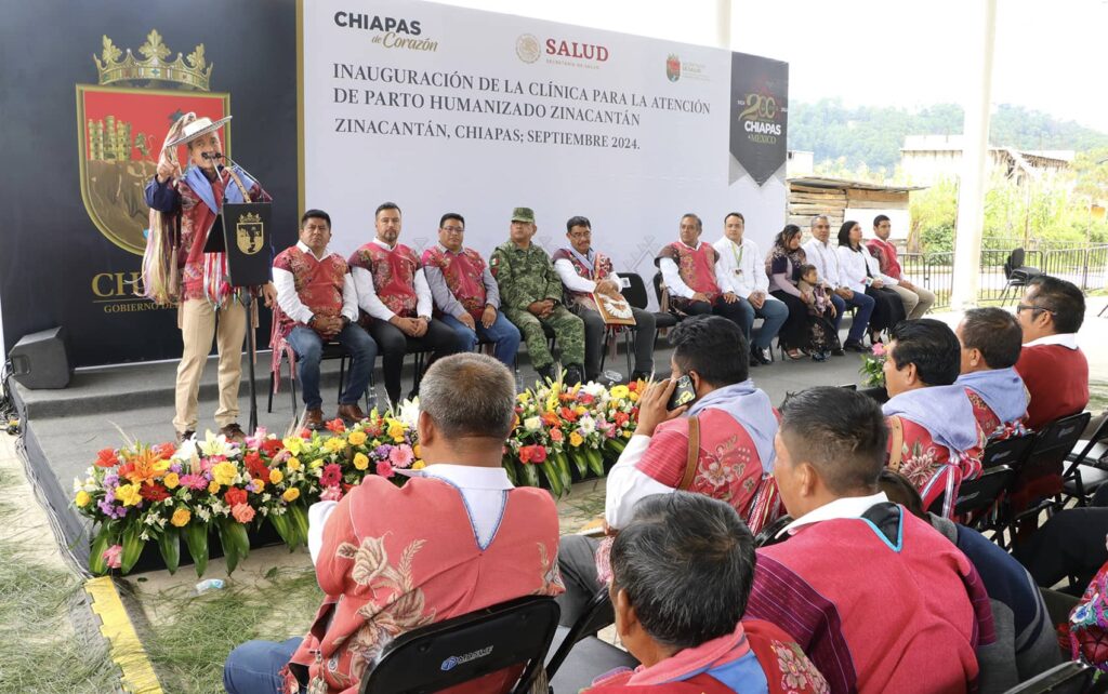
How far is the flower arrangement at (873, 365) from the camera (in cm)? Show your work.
Opposite edges: (875, 343), (871, 387)
Real size: about 27.1 cm
Size in the image = sqrt((875 - 871)^2 + (387 - 343)^2) = 44 px
Focal length: about 880 px
Distance from the camera = focal length * real size / size in the image = 880 * 27.1 / 44 = 542.0 cm
